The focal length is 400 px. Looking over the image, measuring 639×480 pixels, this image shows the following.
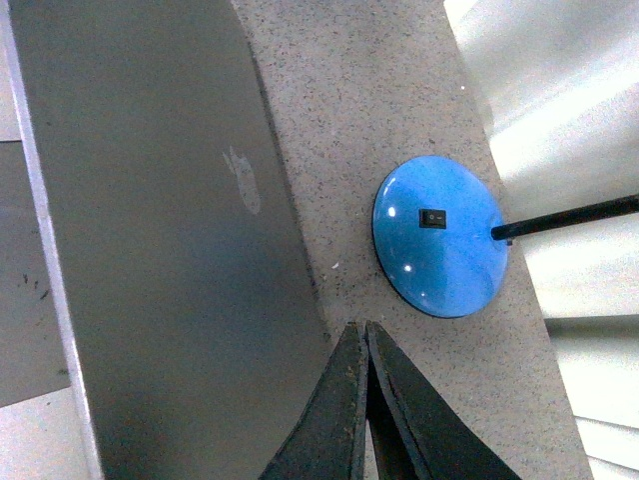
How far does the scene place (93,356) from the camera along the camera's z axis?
8.3 centimetres

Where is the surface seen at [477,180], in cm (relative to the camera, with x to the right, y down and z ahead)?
(14.2, -5.8, 35.7)

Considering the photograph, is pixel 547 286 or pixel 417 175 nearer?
pixel 417 175

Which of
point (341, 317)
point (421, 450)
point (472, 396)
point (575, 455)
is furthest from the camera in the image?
point (575, 455)

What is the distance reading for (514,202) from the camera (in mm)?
404

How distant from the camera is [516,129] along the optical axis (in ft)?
1.261

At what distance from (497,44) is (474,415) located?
35.8 centimetres

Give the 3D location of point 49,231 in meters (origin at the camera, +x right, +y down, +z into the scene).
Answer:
(-0.057, -0.003, 0.082)

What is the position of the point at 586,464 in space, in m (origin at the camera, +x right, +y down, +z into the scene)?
(0.248, 0.204, 0.366)

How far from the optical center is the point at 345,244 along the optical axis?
303 mm

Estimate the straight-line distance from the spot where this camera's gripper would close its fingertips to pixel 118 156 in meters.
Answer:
0.079

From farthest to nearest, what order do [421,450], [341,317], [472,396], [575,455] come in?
[575,455] > [472,396] > [341,317] > [421,450]

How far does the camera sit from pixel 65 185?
0.088 metres

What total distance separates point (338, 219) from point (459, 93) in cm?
21.0

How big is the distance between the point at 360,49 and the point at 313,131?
10.6 cm

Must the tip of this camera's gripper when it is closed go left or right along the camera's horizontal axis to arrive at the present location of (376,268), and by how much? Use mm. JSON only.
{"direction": "right", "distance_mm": 36}

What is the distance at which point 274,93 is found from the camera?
0.304 metres

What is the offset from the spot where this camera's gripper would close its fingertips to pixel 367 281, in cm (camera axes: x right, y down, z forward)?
(2.9, 0.6, 20.4)

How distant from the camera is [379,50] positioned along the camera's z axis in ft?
1.203

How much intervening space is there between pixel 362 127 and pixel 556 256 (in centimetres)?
21.8

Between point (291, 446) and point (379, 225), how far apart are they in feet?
0.847

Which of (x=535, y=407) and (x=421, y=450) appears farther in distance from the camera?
(x=535, y=407)

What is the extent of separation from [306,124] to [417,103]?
12.6cm

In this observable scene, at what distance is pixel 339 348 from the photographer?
85 mm

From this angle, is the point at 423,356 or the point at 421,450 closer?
the point at 421,450

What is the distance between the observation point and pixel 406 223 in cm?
30.9

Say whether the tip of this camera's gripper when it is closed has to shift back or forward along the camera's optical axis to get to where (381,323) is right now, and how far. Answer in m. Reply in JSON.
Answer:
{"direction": "forward", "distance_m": 0.201}
